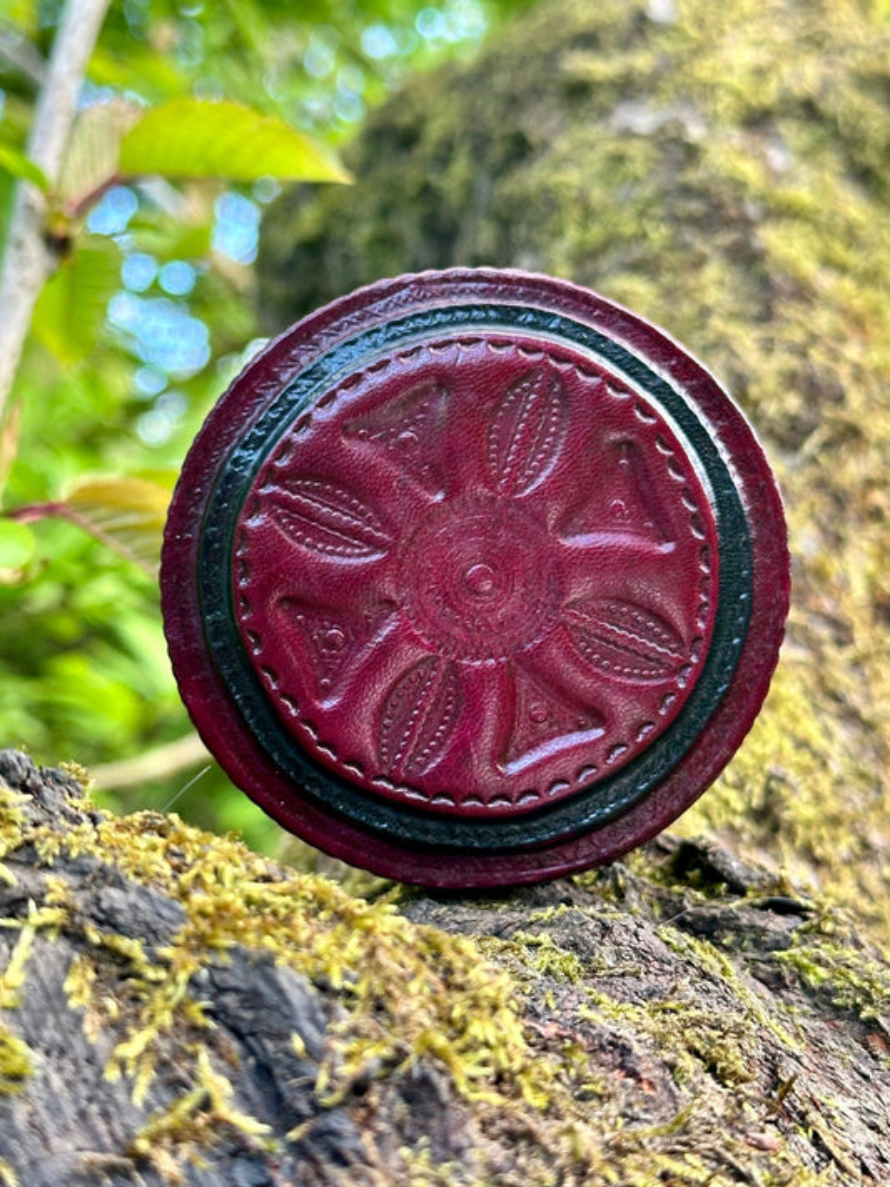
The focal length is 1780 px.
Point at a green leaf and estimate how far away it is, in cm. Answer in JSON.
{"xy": [222, 146], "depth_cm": 37.9}
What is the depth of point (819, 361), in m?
0.49
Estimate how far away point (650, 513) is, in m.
0.31
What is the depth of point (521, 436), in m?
0.31
